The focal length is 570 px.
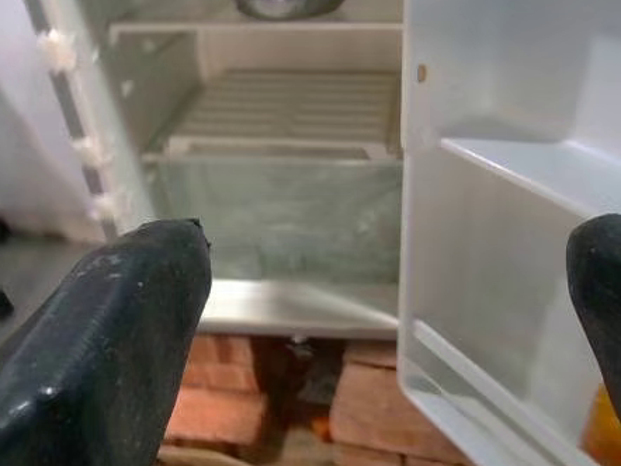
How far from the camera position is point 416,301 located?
61.6cm

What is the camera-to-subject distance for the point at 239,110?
874 millimetres

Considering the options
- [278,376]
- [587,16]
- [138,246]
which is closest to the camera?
[138,246]

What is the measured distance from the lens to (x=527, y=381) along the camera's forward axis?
625 mm

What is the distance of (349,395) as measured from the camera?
83.2 cm

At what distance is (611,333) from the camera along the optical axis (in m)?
0.085

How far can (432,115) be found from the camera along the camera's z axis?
49.0 centimetres

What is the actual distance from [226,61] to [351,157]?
1.098 feet

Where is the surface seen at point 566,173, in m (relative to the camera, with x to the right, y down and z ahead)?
(0.202, -0.047, 0.432)

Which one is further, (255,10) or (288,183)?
(288,183)

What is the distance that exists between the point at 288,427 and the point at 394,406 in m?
0.245

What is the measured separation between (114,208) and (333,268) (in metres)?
0.339

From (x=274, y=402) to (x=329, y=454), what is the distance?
0.434 feet

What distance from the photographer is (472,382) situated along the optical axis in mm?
588

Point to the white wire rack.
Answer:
[283, 110]

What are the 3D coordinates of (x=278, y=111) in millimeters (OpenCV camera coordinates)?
(-47, -185, 866)

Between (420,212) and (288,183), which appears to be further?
(288,183)

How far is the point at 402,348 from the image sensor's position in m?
0.670
